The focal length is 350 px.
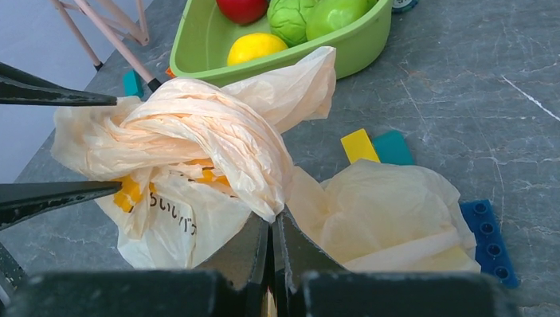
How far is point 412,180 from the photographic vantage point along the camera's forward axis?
237mm

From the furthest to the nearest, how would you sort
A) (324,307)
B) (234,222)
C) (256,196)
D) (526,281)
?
(526,281)
(234,222)
(256,196)
(324,307)

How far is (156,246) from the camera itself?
205 millimetres

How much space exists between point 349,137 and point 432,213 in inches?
5.22

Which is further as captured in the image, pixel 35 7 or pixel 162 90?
pixel 35 7

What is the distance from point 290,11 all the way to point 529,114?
26.1 cm

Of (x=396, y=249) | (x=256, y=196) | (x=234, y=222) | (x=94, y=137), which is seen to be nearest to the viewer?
(x=256, y=196)

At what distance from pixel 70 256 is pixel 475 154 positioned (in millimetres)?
488

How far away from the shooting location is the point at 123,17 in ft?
1.95

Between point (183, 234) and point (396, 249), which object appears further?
point (396, 249)

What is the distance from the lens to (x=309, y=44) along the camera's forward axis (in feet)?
1.07

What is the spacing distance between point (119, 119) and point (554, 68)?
13.64 inches

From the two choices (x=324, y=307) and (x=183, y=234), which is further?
(x=183, y=234)

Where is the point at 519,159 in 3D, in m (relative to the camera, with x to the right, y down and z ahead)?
(0.189, 0.001, 0.272)

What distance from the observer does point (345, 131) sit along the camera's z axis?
359mm

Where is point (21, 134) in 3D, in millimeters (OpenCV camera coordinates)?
(-510, -48, 664)

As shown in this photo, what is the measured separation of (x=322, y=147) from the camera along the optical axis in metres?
0.36

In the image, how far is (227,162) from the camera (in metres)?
0.14

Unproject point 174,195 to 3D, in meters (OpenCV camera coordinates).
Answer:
(-0.059, 0.021, 0.189)

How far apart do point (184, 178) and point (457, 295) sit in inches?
6.44

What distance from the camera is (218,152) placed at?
0.457 ft

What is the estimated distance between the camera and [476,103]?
0.31 meters

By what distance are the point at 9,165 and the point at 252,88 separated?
0.71 metres
